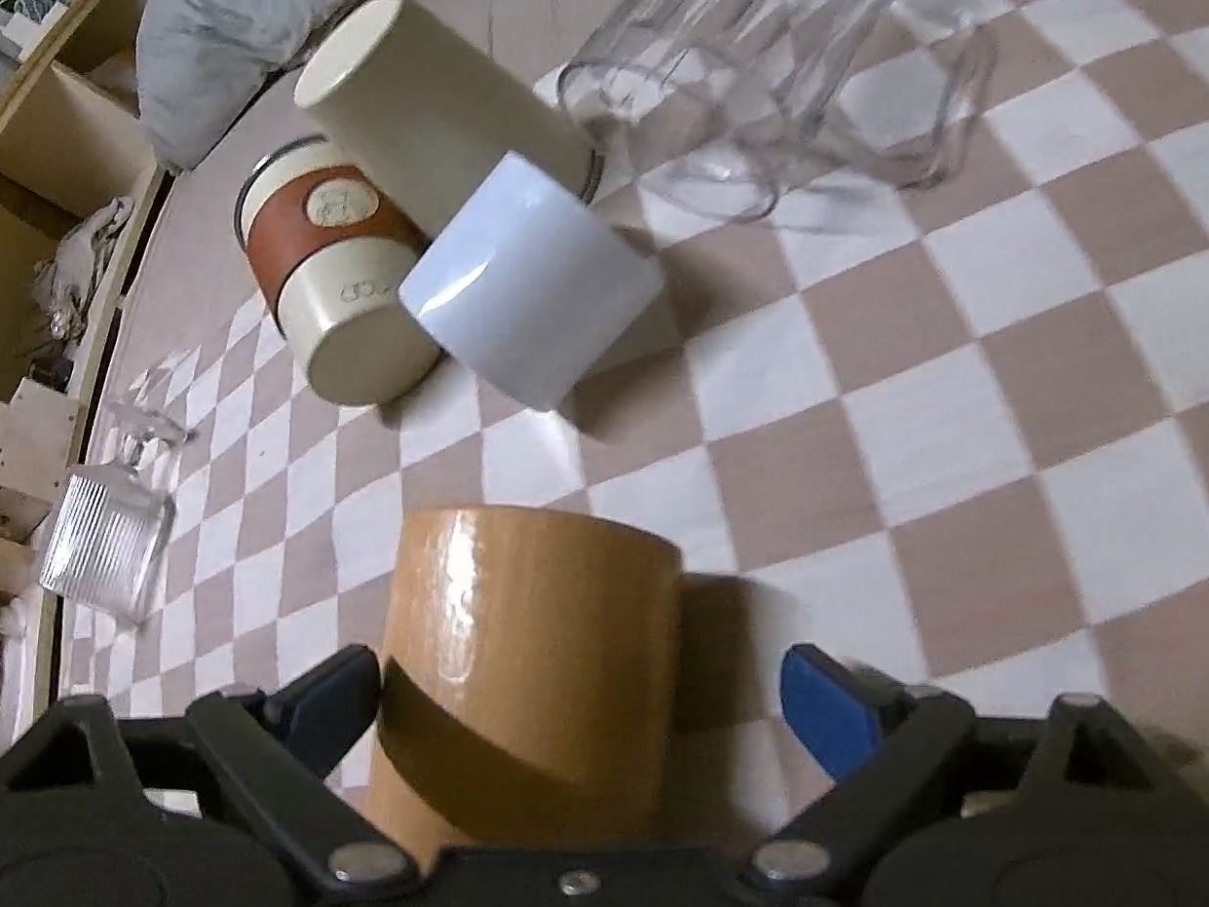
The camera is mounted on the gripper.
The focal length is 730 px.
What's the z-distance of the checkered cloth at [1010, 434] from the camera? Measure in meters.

around 0.153 m

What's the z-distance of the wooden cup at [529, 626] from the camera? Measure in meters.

around 0.128 m

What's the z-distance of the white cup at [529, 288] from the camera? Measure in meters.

around 0.190 m

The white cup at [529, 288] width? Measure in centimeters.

around 5.9 cm

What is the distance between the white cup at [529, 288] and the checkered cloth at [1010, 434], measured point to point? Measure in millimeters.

around 129 mm

